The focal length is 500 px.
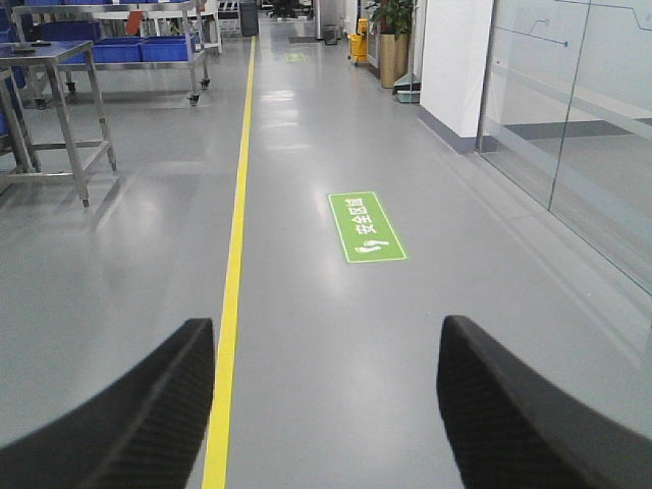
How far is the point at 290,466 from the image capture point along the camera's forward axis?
128.4cm

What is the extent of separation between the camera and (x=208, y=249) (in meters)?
2.311

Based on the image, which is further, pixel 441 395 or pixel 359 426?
pixel 359 426

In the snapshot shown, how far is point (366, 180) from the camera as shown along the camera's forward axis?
3051 mm

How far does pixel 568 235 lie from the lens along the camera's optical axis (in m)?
2.404

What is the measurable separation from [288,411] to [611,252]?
5.152 feet

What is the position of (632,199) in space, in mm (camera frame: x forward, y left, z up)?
(2040, -1224, 119)

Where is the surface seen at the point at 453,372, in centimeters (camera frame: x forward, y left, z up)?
(10.8, -2.7, -3.1)

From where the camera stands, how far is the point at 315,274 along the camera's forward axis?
2104mm

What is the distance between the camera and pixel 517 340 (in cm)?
172.0

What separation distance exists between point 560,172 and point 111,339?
214.5 cm

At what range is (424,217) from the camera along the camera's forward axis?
258.6 centimetres

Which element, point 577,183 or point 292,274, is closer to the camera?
point 292,274

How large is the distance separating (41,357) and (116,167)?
186.9 centimetres

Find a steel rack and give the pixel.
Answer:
(153, 63)

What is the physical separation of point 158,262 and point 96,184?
3.698ft

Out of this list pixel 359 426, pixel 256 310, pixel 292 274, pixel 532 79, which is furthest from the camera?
pixel 532 79

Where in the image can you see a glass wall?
(572,132)

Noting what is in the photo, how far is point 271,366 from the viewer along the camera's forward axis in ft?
5.292
